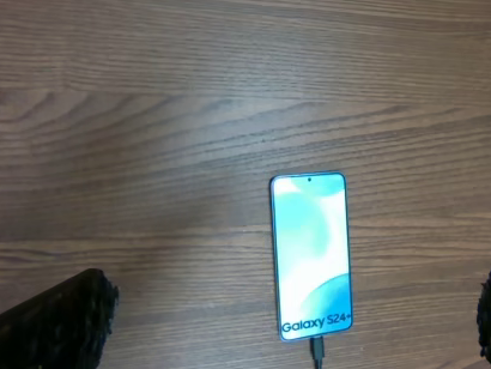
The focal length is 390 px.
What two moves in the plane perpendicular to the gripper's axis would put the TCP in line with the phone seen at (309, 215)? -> Move the gripper 0.3 inches right and 5.7 inches down.
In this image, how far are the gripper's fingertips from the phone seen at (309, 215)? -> Estimated at 11.1 inches.
